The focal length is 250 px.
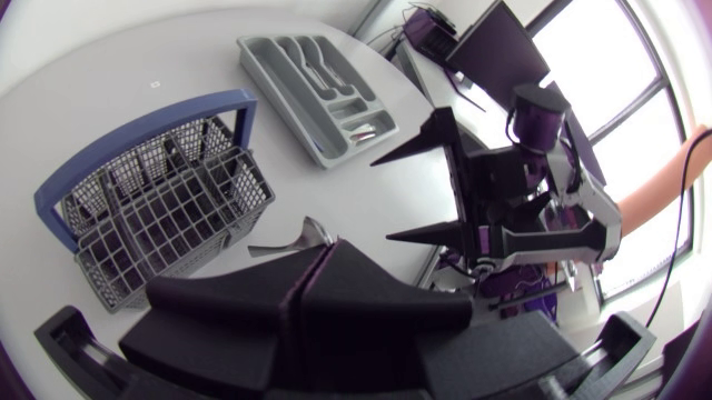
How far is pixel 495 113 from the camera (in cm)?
150.0

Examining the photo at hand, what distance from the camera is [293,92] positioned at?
1.709 feet

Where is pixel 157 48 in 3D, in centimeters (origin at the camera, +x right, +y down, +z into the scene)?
(-42.7, -30.2, 39.3)

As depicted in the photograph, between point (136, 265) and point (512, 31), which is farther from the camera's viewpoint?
point (512, 31)

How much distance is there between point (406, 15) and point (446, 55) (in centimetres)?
36.7

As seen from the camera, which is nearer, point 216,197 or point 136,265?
point 136,265

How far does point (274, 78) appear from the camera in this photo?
526 mm

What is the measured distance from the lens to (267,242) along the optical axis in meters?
0.35

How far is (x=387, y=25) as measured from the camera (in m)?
1.26

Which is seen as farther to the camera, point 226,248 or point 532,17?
point 532,17

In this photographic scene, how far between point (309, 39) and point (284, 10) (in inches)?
11.88

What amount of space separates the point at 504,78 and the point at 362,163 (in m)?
1.19

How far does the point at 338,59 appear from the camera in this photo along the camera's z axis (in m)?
0.64

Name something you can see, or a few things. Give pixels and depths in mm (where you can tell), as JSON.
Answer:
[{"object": "spoon", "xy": [295, 243]}, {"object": "organizer", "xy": [261, 67]}, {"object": "basket", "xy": [168, 211], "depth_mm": 192}]

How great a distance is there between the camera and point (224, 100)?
0.18 meters

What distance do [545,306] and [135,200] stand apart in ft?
9.98

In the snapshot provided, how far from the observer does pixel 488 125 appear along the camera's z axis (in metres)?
1.26

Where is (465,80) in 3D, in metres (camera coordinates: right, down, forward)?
(0.717, -0.603, 1.304)
